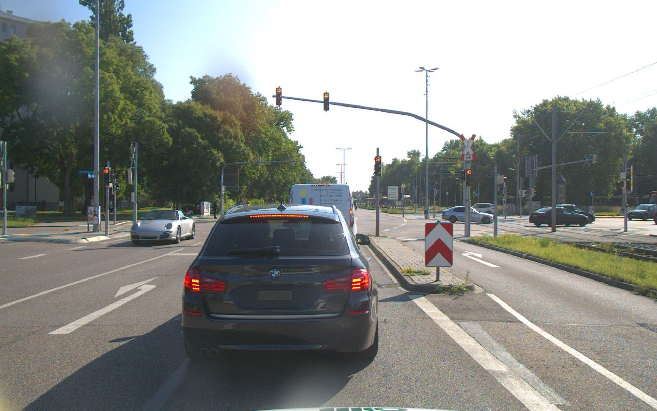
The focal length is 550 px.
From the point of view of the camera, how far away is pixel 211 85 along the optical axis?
67452mm

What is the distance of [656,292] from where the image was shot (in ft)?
32.4

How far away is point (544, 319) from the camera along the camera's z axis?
755 cm

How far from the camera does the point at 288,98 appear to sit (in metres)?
26.9

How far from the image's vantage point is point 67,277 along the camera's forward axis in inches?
462

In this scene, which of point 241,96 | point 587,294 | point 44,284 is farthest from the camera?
point 241,96

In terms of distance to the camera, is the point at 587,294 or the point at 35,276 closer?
the point at 587,294

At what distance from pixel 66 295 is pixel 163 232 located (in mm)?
11914

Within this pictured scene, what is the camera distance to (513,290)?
9.63 meters

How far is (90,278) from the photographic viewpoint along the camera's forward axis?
37.5 ft

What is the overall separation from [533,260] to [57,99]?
5232 cm

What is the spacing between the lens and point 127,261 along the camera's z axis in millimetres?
15060

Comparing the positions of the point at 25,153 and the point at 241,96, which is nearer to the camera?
the point at 25,153

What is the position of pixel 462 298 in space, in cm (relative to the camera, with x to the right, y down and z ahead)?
(210, 150, 903)

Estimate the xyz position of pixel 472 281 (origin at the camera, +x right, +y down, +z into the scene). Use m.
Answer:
(2.44, 1.32, 9.71)

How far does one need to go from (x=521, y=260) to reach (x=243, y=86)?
5626 centimetres

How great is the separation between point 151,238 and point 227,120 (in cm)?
4046

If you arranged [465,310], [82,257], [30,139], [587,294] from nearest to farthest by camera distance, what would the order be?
1. [465,310]
2. [587,294]
3. [82,257]
4. [30,139]

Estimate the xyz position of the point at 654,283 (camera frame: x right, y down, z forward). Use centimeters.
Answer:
(593, 144, 1022)

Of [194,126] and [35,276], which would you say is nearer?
[35,276]

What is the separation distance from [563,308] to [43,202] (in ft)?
245

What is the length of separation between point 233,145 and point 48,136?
18.0 m

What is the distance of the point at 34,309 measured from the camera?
326 inches
